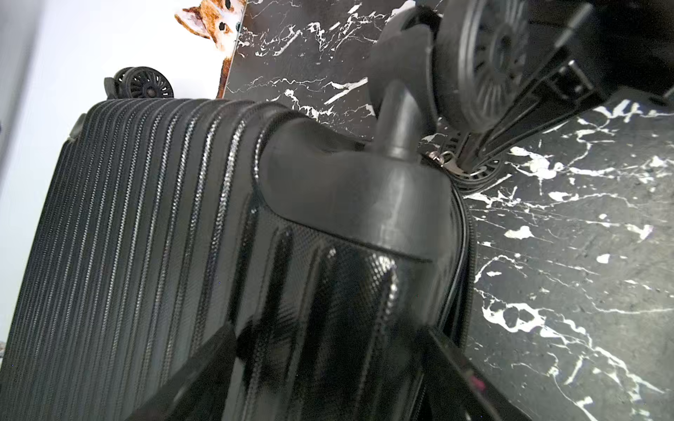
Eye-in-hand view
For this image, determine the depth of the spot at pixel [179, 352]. 4.6 in
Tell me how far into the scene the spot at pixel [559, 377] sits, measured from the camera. 7.5 in
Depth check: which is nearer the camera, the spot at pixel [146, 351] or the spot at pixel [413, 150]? the spot at pixel [413, 150]
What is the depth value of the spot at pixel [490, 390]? 2.6 in
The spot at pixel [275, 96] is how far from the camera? 15.9 in
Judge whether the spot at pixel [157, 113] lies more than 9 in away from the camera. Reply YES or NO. NO
